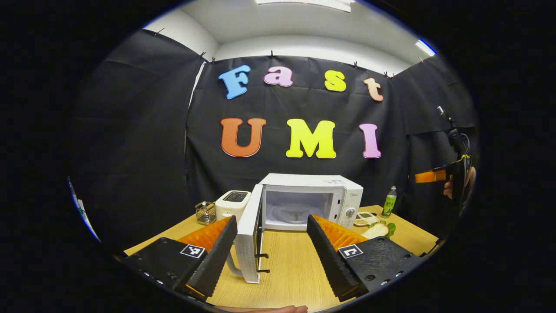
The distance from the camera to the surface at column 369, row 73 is 874 mm.
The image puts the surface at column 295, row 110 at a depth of 917 mm.
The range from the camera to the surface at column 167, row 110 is 668 mm.
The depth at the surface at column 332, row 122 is 910 mm.
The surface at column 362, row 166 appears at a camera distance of 880 mm.
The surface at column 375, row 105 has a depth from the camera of 874 mm.
